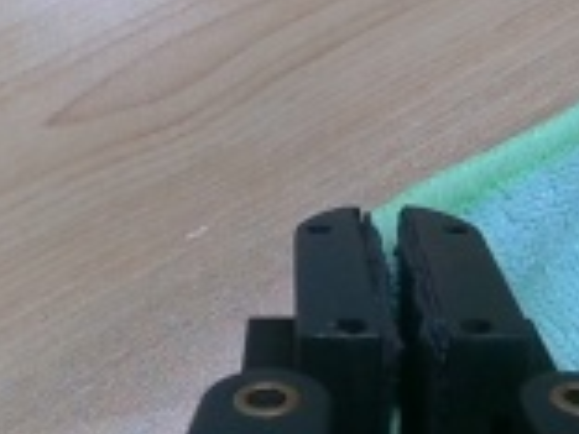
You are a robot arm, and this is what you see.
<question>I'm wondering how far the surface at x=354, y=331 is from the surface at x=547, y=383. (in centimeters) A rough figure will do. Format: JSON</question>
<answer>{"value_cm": 2}</answer>
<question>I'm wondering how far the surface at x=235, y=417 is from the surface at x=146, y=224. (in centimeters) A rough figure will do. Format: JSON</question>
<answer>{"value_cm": 8}</answer>
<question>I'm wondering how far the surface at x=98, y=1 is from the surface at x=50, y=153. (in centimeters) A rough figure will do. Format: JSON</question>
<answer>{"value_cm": 4}</answer>
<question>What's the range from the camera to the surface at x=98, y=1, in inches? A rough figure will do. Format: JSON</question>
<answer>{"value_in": 7}</answer>
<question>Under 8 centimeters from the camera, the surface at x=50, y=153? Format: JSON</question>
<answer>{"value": false}</answer>
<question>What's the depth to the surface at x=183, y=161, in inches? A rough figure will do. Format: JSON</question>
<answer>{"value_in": 6}</answer>
